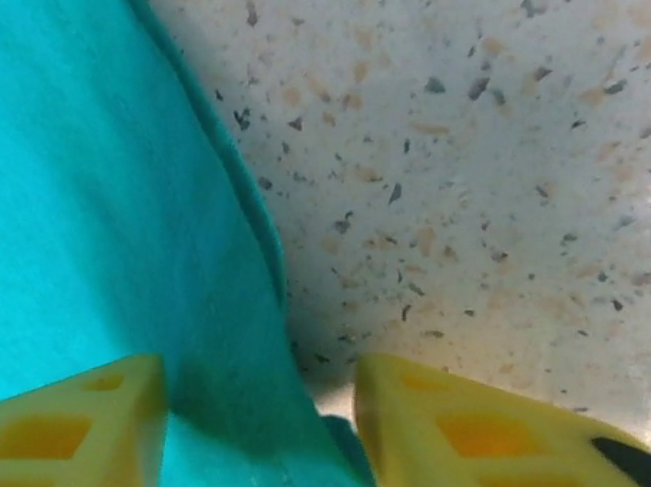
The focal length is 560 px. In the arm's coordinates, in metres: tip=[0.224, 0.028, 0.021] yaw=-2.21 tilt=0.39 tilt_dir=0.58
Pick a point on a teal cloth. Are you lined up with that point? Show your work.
Teal cloth: pixel (27, 209)
Going straight down, the gripper lands at: (270, 364)
Offset right in the picture: about -0.056 m
Offset up in the picture: about 0.020 m
Picture right, in the arm's axes = (cos(yaw), sin(yaw)) = (cos(-2.21), sin(-2.21)) = (-0.597, -0.803)
Picture up, in the arm's axes = (-sin(yaw), cos(yaw)) = (0.803, -0.597)
Move = offset right * picture right + offset up * picture up = -0.056 * (-0.597, -0.803) + 0.020 * (0.803, -0.597) = (0.049, 0.033) m
New position = tip + move = (0.224, 0.028) + (0.049, 0.033) = (0.273, 0.061) m
Length of the move = sqrt(0.049^2 + 0.033^2) = 0.059 m
Lined up (within 0.02 m)? 0.059 >= 0.02, so no
